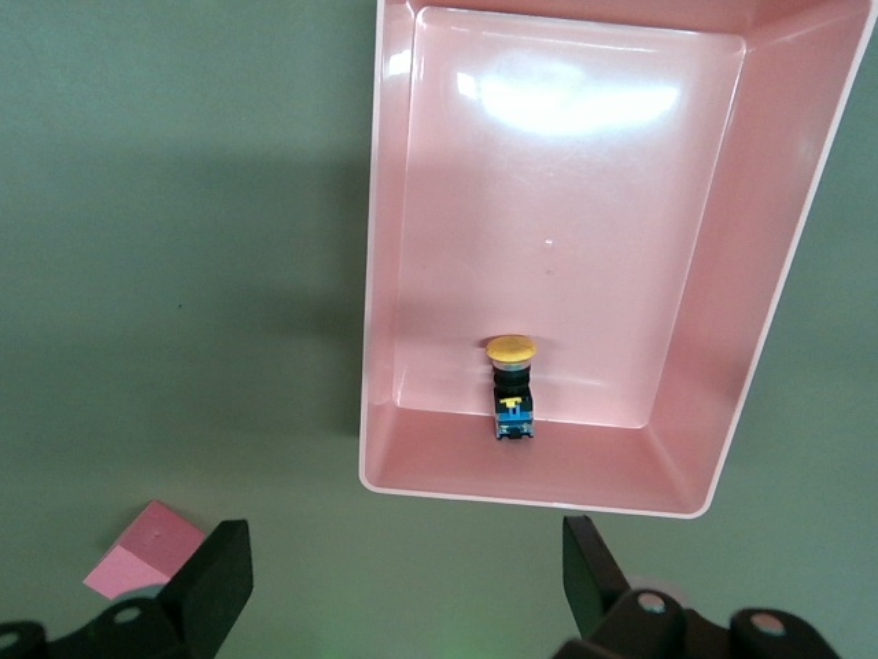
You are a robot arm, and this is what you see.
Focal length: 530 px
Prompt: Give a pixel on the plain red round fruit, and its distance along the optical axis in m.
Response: Plain red round fruit not found.

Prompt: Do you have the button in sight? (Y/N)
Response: Y.

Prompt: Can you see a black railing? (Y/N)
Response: N.

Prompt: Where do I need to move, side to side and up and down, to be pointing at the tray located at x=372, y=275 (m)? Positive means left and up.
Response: 0.028, 0.075

